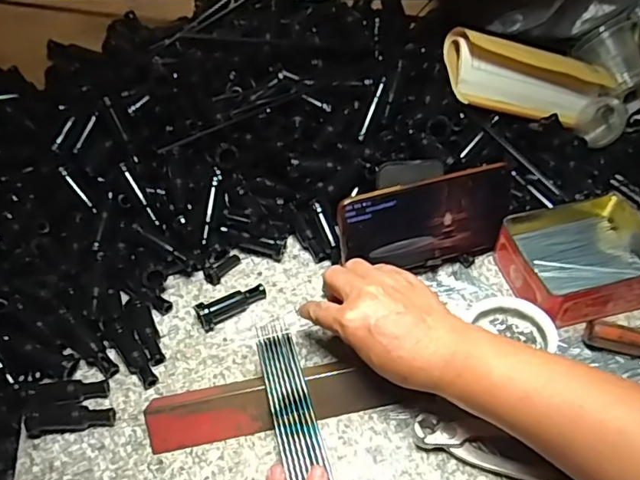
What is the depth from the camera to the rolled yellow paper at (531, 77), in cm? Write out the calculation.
Edges: (443, 54), (618, 101)
Physical size across the line of sight ~ 19.6 cm
Size in the image = sqrt((618 - 443)**2 + (101 - 54)**2) = 181 px
Focal length ~ 540 px
Distance from the camera = focal length * physical size / size in the image = 540 * 19.6 / 181 = 58.5 cm
